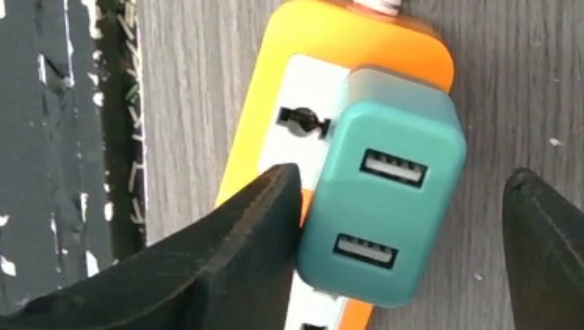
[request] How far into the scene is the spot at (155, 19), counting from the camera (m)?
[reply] The distance between the lens and the spot at (155, 19) is 0.211 m.
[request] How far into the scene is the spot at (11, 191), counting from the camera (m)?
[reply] The distance between the lens and the spot at (11, 191) is 0.237 m.
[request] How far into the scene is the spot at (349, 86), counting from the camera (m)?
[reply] The distance between the lens and the spot at (349, 86) is 0.149 m.
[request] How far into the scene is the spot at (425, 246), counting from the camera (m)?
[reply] The distance between the lens and the spot at (425, 246) is 0.132 m.
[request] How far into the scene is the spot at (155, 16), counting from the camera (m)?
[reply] The distance between the lens and the spot at (155, 16) is 0.211 m.
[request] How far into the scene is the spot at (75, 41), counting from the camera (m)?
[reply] The distance between the lens and the spot at (75, 41) is 0.219 m.
